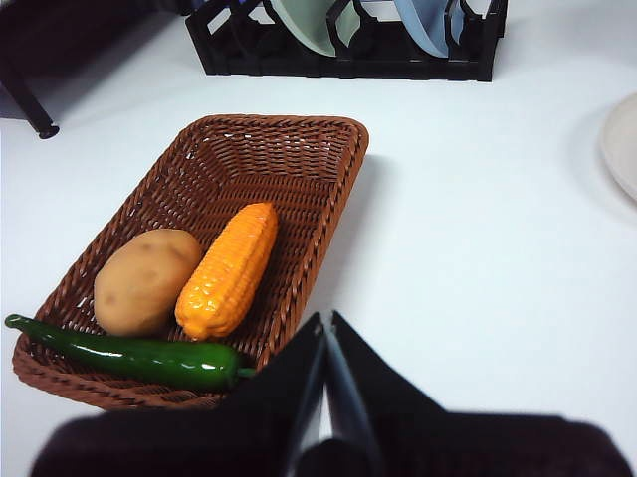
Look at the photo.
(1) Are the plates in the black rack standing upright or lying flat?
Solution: Standing upright
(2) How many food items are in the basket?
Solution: Three
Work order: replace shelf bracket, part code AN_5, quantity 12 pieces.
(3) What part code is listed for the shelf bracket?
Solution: AN_5
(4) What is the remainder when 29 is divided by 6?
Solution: The remainder is 5.
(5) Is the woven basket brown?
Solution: Yes, the woven basket is brown.
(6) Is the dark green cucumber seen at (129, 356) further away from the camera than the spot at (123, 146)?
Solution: No.
